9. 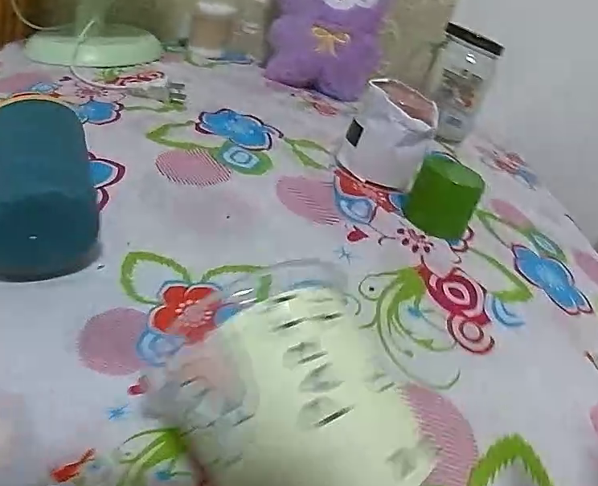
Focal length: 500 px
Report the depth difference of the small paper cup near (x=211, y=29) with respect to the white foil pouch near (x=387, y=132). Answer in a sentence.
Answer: It's 222 mm deeper.
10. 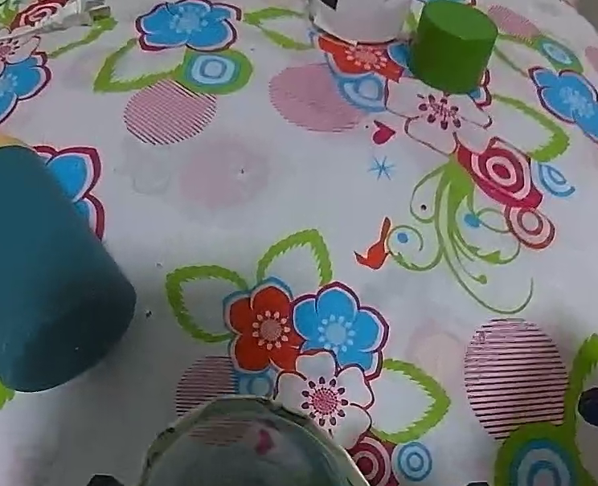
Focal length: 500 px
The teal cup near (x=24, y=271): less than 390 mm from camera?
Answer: Yes.
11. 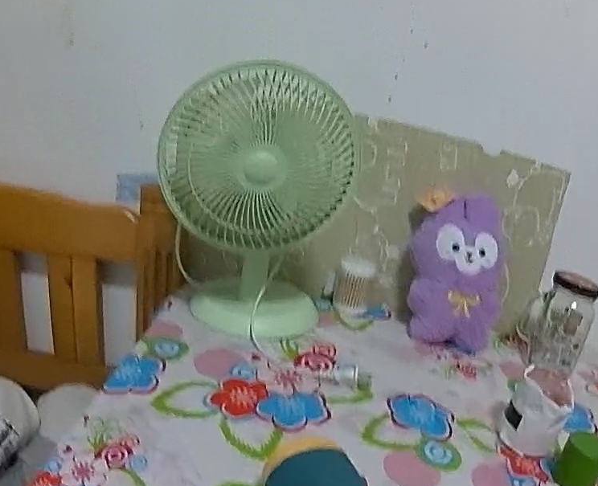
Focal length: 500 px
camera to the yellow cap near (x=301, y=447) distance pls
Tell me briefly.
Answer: Somewhere near 324 mm.
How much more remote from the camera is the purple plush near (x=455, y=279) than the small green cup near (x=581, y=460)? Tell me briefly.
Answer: Something like 271 mm.
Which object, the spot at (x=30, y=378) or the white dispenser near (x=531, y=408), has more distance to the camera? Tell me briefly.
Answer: Farther: the spot at (x=30, y=378)
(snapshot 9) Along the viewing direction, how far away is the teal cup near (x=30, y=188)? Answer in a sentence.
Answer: That's 186 mm.
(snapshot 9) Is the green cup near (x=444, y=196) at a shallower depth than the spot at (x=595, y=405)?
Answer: No.
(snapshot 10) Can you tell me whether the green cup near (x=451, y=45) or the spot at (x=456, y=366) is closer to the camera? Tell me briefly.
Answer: The spot at (x=456, y=366), I think.
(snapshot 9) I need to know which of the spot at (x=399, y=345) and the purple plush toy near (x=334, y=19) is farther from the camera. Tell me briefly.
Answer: Farther: the purple plush toy near (x=334, y=19)
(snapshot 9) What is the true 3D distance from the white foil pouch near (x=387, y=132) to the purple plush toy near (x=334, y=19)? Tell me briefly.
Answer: Best guess: 251 mm.
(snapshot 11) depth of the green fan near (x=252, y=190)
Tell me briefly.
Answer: Around 511 mm.
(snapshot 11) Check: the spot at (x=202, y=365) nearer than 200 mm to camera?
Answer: No.
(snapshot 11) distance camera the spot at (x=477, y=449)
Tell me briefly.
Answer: Roughly 433 mm.
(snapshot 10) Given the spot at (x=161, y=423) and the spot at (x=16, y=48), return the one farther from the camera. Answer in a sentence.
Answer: The spot at (x=16, y=48) is more distant.
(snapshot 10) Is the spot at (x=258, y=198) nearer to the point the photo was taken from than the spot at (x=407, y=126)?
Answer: Yes.
